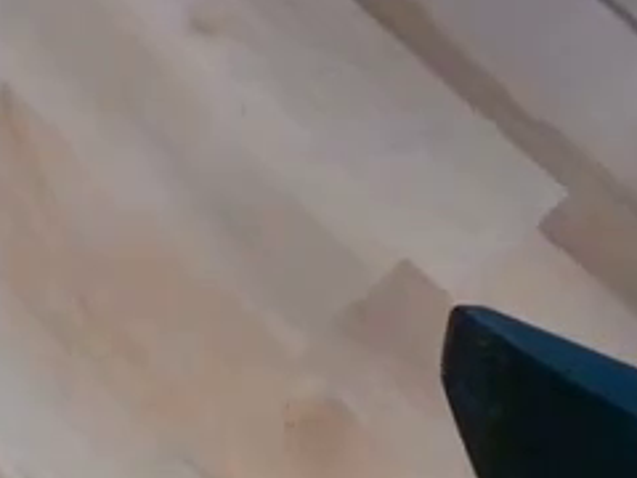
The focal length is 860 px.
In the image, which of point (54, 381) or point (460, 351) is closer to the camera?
point (460, 351)

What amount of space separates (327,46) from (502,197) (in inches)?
2.59

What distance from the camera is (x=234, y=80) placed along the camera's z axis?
25.7 cm

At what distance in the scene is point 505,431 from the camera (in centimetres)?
10.1

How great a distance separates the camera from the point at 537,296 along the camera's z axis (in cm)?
26.5

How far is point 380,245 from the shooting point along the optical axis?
10.29 inches

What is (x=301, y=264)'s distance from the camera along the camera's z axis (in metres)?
0.260

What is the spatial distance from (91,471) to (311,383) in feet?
0.239

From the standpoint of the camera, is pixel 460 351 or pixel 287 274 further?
pixel 287 274

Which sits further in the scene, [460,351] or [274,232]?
[274,232]

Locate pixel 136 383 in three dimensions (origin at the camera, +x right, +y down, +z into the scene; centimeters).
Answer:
(-5.5, 4.4, 25.9)

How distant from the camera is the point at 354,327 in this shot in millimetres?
262

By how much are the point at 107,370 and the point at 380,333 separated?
0.082 m

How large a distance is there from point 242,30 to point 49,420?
0.133 meters

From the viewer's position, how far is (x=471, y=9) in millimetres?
260

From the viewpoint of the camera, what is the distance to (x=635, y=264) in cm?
26.6

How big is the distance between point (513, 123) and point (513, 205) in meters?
0.023

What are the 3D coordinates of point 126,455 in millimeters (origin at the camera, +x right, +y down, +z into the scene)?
(-59, 67, 260)

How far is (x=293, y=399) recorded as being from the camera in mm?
262

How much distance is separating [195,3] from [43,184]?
0.234 feet

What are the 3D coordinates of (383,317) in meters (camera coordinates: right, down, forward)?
(0.017, 0.023, 0.262)
